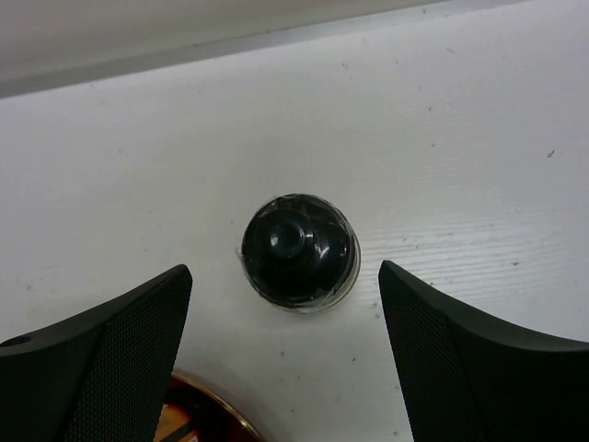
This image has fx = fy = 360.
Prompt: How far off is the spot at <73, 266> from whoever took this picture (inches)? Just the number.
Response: 12.4

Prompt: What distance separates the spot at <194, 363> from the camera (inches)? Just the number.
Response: 11.0

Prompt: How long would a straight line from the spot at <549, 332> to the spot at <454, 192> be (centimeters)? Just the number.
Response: 11.7

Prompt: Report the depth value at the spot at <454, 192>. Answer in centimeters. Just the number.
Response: 27.8

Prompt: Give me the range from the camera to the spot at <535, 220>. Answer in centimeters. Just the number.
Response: 26.4

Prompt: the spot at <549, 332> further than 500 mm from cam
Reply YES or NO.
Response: NO

